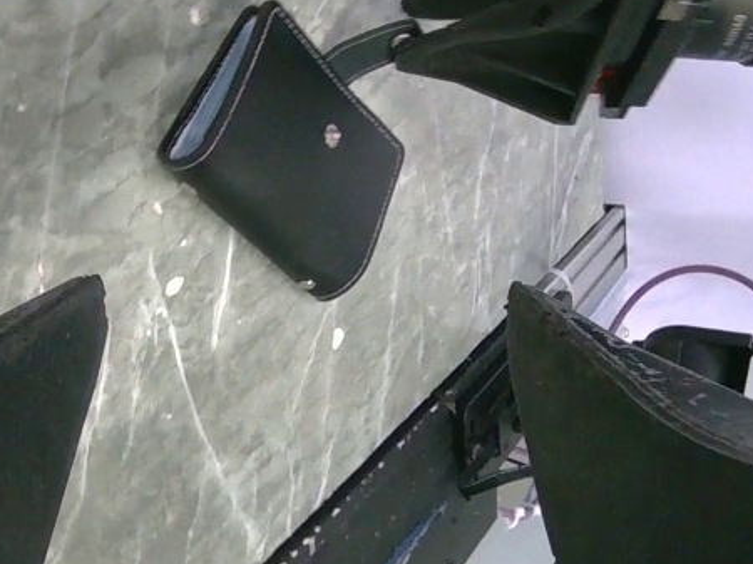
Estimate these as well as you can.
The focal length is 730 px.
From the end effector fingertips to the black card holder at (288,156) it is twelve centimetres.
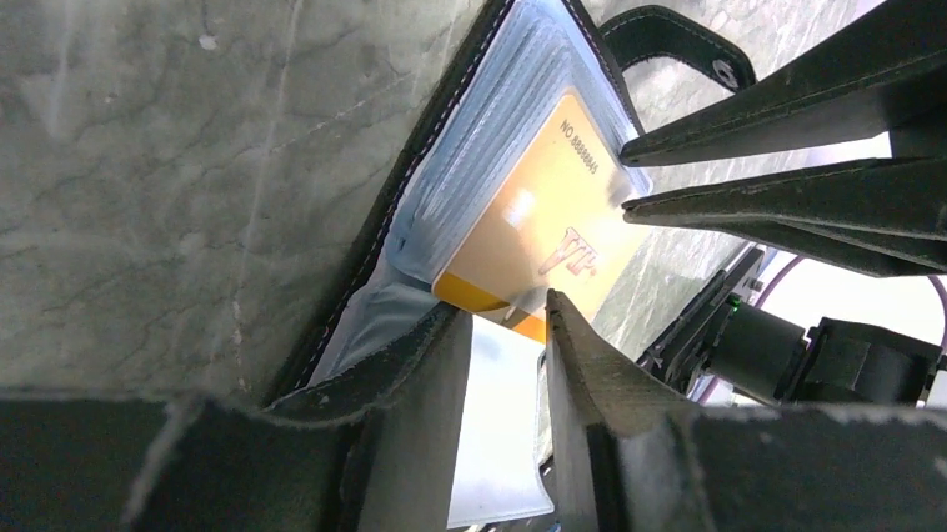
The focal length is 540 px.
From the end effector fingertips to the black card holder at (649,33) it is nine centimetres.
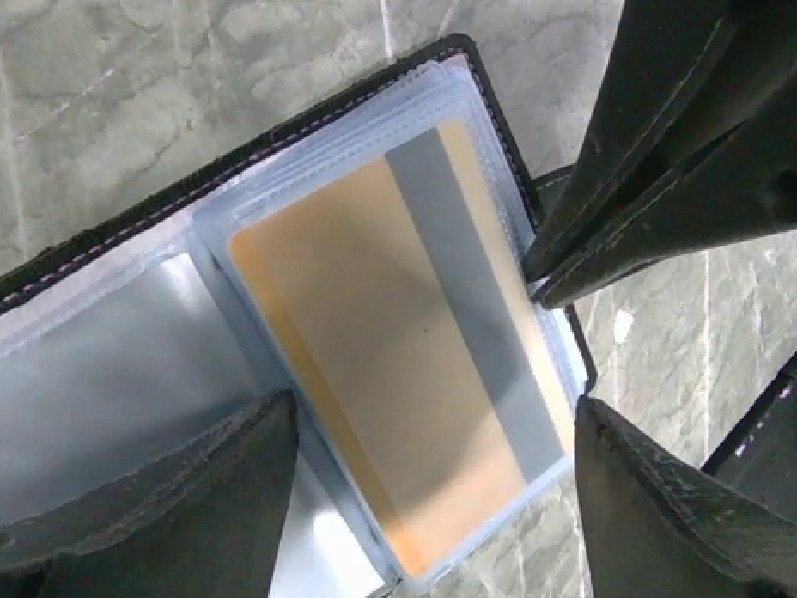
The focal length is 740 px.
From the end effector fingertips to the gold credit card at (377,265) it is three centimetres.
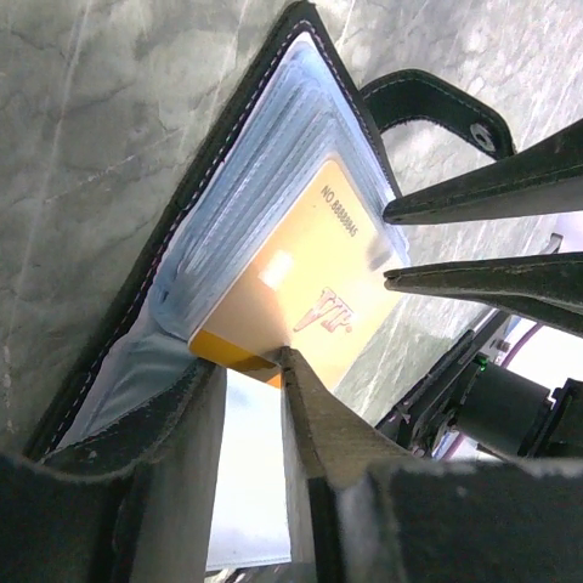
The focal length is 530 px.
From the end effector fingertips to the black card holder at (408,96) it is nine centimetres.
